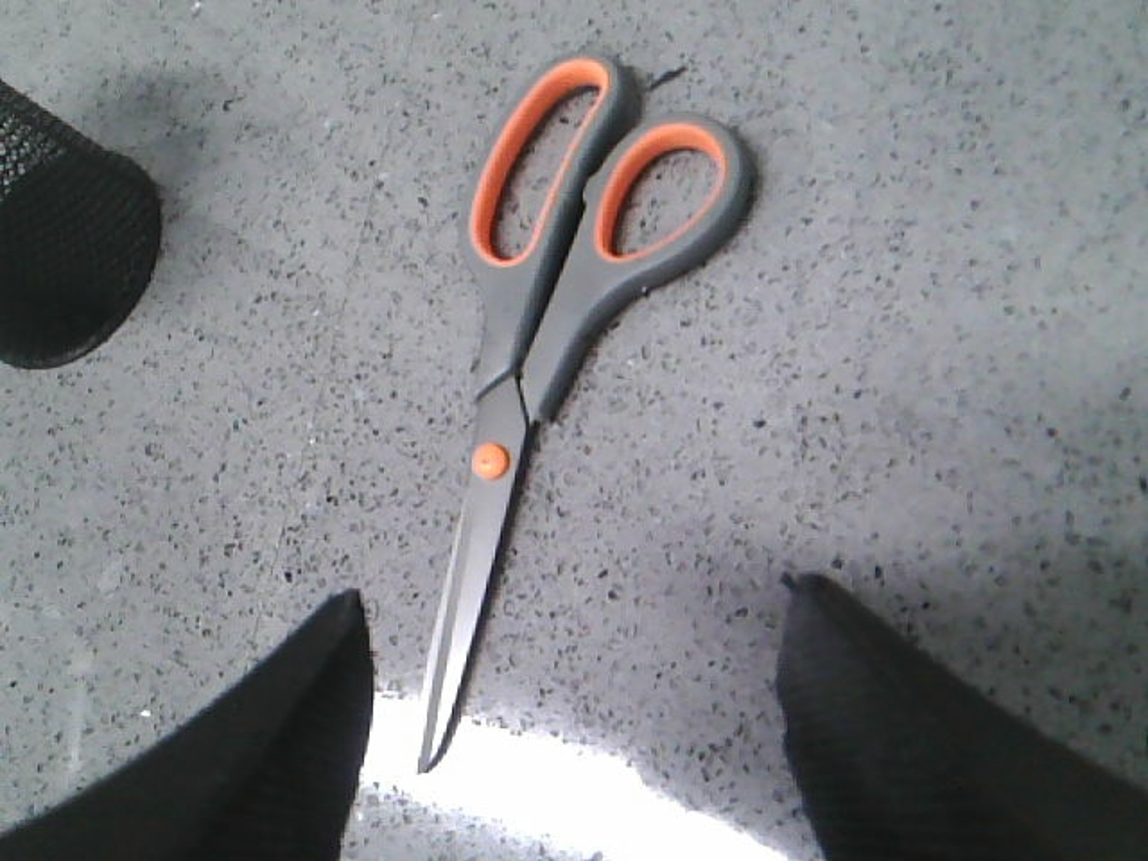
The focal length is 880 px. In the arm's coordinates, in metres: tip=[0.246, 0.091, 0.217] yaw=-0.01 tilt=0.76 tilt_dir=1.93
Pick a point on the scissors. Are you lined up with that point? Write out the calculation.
Scissors: at (551, 295)
Going straight down, the gripper lands at: (727, 677)
Error right in the picture ≈ -0.038 m
Error up in the picture ≈ 0.104 m
Picture right, in the arm's axes = (cos(yaw), sin(yaw)) = (cos(-0.01), sin(-0.01)) = (1.000, -0.010)
Picture up, in the arm's axes = (-sin(yaw), cos(yaw)) = (0.010, 1.000)
Move = error right * picture right + error up * picture up = -0.038 * (1.000, -0.010) + 0.104 * (0.010, 1.000) = (-0.037, 0.104) m
Target = tip + move = (0.246, 0.091) + (-0.037, 0.104) = (0.209, 0.195) m
Length of the move = sqrt((-0.037)^2 + 0.104^2) = 0.110 m
Lined up (within 0.02 m)? 0.110 >= 0.02, so no
